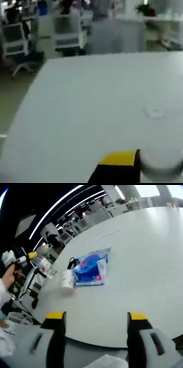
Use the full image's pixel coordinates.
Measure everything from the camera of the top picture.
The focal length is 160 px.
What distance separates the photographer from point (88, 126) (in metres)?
0.470

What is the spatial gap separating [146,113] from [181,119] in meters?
0.109

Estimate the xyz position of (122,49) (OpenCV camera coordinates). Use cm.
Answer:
(24.5, -33.9, 128.1)

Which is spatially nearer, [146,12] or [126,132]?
[126,132]

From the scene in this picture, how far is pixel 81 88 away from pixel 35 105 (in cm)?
20.0

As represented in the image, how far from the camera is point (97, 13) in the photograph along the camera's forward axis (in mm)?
2436

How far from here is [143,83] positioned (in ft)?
2.104

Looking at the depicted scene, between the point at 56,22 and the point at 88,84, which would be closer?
the point at 88,84

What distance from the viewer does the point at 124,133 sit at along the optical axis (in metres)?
0.424

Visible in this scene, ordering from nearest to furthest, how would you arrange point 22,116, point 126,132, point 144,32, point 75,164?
1. point 75,164
2. point 126,132
3. point 22,116
4. point 144,32

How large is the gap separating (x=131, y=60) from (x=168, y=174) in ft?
2.772

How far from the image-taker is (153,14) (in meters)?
3.011

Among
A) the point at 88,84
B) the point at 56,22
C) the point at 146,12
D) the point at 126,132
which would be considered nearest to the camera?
the point at 126,132

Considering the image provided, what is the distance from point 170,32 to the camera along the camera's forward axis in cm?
283.3

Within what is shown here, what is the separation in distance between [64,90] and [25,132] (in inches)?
9.86

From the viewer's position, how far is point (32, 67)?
9.811 feet

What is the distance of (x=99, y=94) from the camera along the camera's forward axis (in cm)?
60.5

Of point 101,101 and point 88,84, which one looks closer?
point 101,101

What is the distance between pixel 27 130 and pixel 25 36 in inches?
95.04

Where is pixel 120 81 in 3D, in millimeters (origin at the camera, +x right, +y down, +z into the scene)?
(122, -44, 682)

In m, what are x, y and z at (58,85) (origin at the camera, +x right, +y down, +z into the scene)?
(-0.144, -0.022, 0.701)

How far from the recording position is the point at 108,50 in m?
1.299

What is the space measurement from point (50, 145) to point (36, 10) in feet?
10.801
